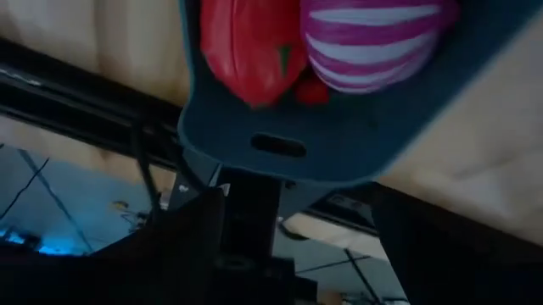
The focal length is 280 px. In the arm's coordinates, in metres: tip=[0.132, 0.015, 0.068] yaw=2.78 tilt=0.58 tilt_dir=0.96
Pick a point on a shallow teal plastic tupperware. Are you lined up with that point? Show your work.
Shallow teal plastic tupperware: pixel (355, 132)
Spot straight below the gripper: (312, 91)
Offset right in the picture ≈ 0.025 m
Offset up in the picture ≈ -0.013 m
Picture right, in the arm's axes = (cos(yaw), sin(yaw)) = (cos(2.78), sin(2.78)) = (-0.935, 0.354)
Picture up, in the arm's axes = (-sin(yaw), cos(yaw)) = (-0.354, -0.935)
Move = offset right · picture right + offset up · picture up = 0.025 · (-0.935, 0.354) + (-0.013) · (-0.354, -0.935) = (-0.019, 0.021) m
Target = tip + move = (0.132, 0.015) + (-0.019, 0.021) = (0.113, 0.036) m
Distance to move = √((-0.019)² + 0.021²) = 0.028 m
Lined up (within 0.02 m)? 0.028 ≥ 0.02, so no
